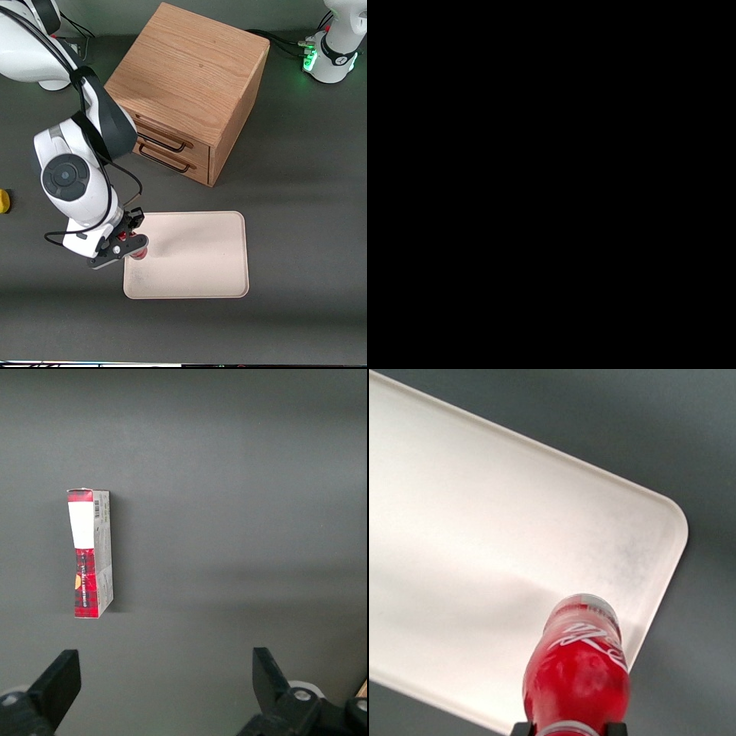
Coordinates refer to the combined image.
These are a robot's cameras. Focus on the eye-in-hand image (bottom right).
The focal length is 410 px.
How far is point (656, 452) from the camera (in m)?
0.379
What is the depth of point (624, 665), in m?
0.182
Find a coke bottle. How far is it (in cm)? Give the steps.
Location: (576, 681)
Endpoints: (525, 714), (625, 714)
Size in the image = 625 - 525 = 100 px
True size ≈ 4.0 cm
Distance = focal length × true size / size in the image = 410 × 4.0 / 100 = 16.4 cm
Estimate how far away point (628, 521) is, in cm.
38.5
